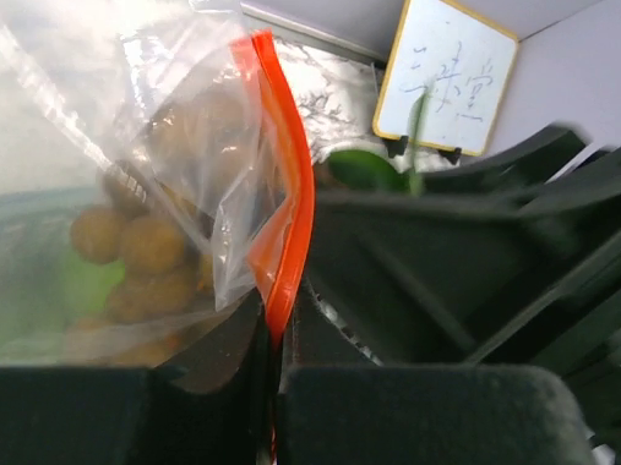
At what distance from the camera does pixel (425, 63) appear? 70.6 cm.
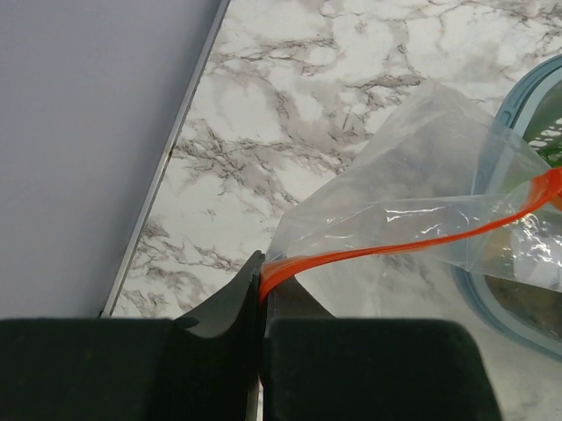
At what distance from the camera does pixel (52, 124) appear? 33.9 cm.
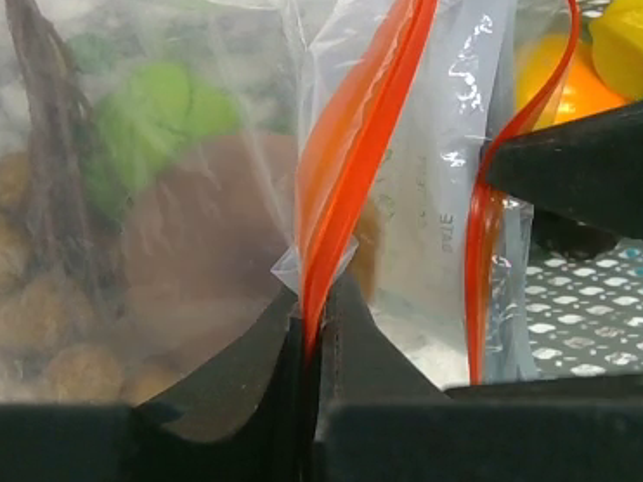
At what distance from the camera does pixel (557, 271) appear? 39.6 cm.
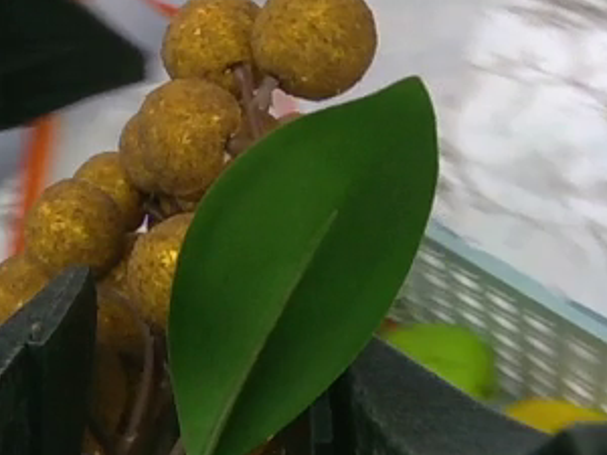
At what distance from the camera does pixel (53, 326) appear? 10.7 cm.
